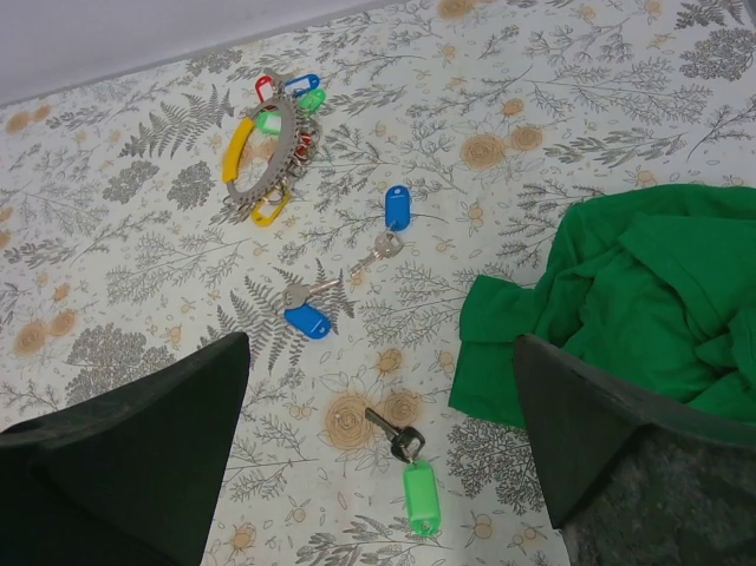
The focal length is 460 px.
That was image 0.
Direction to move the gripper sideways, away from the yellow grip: right.
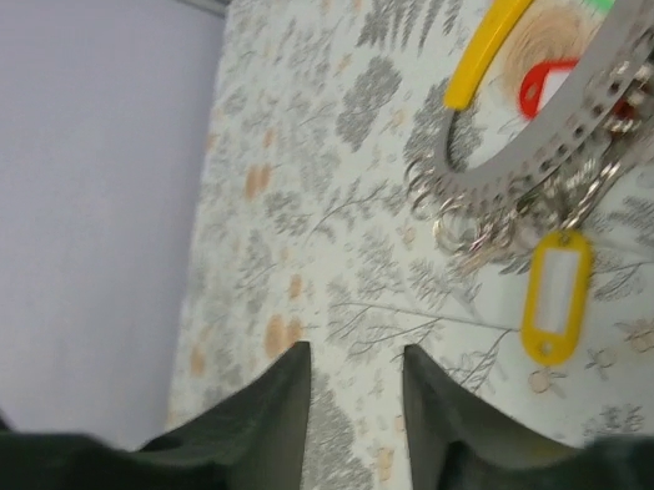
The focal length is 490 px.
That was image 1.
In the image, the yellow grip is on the right.
